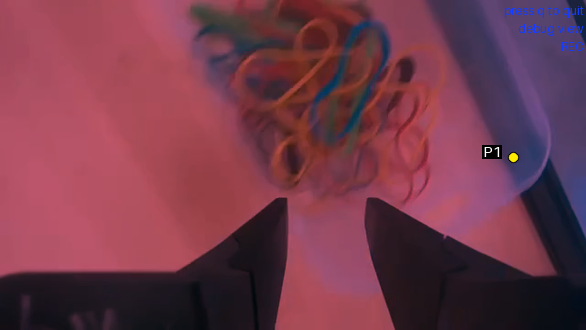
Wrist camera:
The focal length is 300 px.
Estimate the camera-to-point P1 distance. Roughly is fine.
Around 248 millimeters.

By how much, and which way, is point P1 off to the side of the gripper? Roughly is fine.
174 millimeters to the right.

